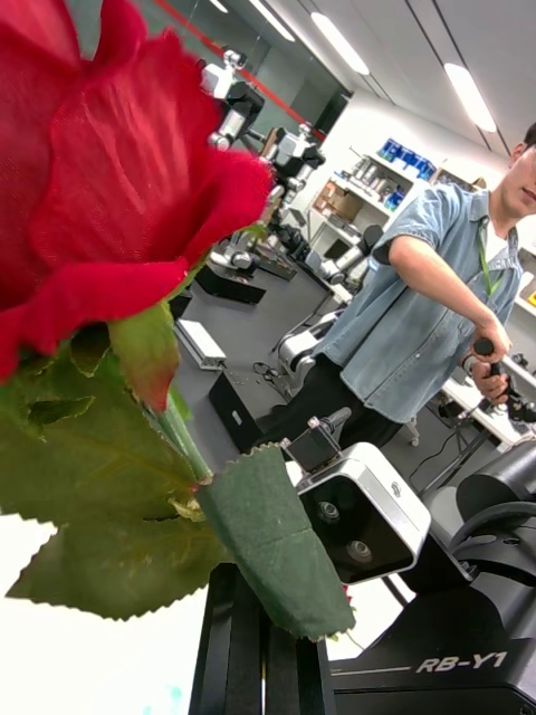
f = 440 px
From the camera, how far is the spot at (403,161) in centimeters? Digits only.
541
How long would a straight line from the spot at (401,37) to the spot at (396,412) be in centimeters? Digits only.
468
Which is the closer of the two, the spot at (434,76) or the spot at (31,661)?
spot at (31,661)
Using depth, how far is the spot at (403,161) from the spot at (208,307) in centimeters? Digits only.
359
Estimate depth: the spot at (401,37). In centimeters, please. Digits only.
433
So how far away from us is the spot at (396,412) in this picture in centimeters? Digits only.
124
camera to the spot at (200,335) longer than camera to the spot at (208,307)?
no
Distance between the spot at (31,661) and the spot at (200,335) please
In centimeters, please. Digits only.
239
